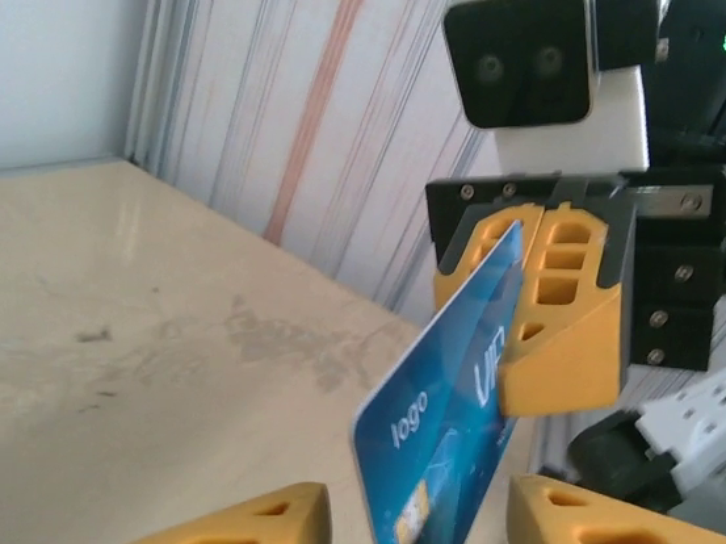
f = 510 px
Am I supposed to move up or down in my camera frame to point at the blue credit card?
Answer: up
